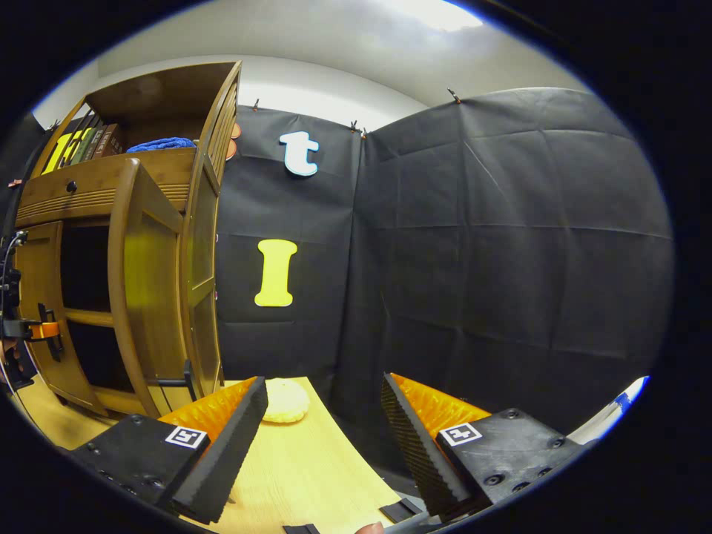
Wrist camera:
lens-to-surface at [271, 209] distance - 94.6 centimetres
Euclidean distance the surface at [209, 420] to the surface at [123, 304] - 10.1 centimetres
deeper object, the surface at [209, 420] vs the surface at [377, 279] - the surface at [377, 279]
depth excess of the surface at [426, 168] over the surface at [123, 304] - 74.8 centimetres
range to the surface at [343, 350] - 115.3 centimetres
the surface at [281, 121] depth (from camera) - 94.5 centimetres
